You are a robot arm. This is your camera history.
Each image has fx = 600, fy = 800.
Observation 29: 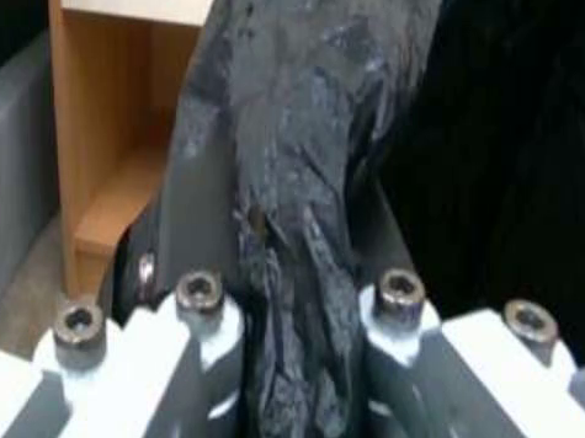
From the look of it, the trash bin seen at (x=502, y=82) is 0.201 m from the camera.
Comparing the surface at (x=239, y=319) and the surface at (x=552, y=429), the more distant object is the surface at (x=239, y=319).
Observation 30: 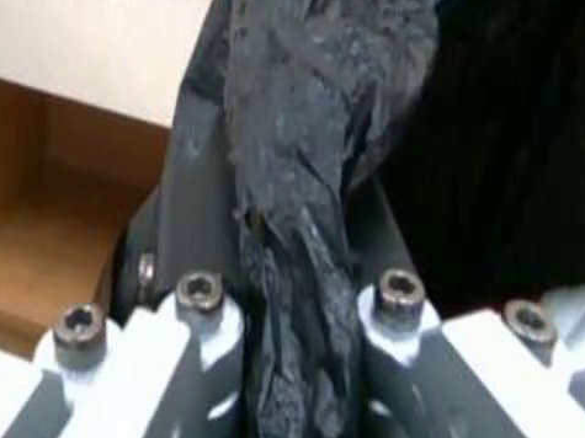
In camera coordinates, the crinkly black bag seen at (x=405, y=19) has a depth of 0.123 m.
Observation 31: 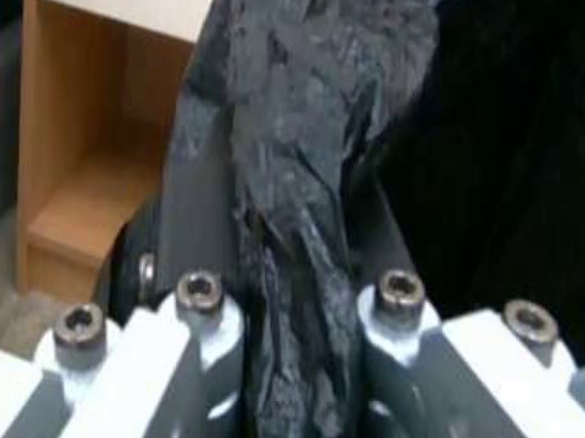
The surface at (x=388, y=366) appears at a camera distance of 0.093 m.
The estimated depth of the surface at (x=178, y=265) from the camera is 0.097 m.
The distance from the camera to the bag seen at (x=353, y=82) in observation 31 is 0.111 m.
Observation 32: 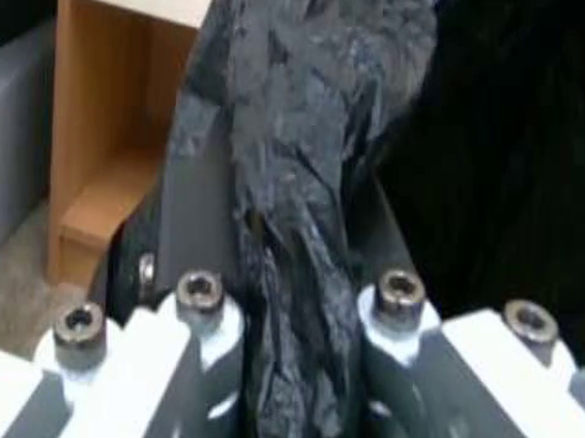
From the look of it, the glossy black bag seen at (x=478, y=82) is 0.196 m from the camera.
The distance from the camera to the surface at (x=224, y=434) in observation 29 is 0.093 m.
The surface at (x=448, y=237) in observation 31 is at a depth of 0.223 m.
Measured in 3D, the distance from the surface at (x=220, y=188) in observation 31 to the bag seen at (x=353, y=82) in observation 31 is 0.028 m.
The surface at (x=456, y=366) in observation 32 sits 0.085 m from the camera.
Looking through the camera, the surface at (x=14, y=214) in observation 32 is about 0.727 m away.
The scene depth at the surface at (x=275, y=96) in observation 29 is 0.110 m.
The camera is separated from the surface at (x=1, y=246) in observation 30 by 0.726 m.
